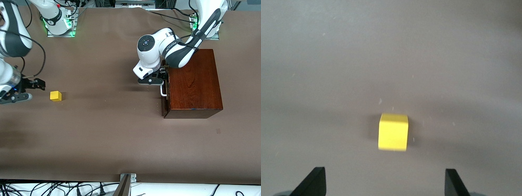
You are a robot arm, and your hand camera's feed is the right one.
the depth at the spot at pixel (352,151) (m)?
0.415

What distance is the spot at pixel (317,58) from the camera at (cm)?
38.0

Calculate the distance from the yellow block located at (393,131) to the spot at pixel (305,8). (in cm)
26.5

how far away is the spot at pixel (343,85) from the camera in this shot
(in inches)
15.2

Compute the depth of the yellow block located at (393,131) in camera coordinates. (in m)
0.349

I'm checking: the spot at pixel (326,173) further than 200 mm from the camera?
yes

